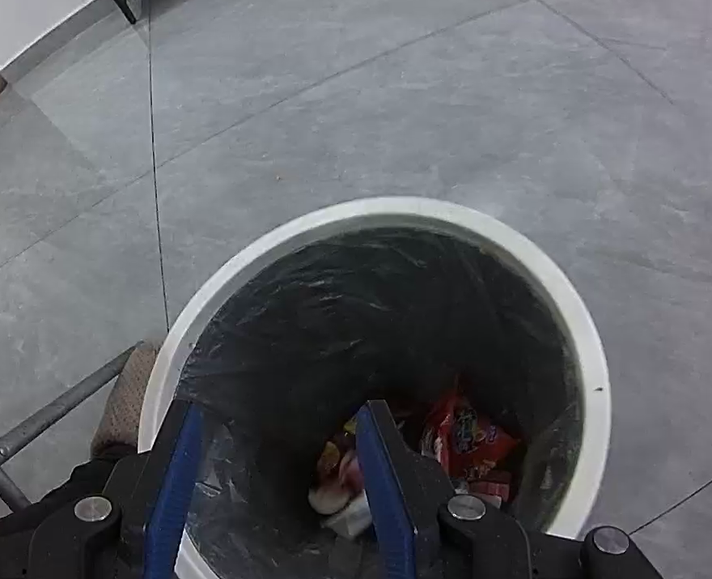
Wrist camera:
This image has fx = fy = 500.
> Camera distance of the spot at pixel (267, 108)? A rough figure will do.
33 inches
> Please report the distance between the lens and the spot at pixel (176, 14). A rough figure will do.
49 inches
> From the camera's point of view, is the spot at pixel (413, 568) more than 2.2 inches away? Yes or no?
yes
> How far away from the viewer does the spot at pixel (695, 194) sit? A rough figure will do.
21 inches
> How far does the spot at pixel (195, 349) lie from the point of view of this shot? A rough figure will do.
12 inches
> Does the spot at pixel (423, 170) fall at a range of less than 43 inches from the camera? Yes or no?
yes
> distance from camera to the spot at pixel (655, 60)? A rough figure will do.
26 inches
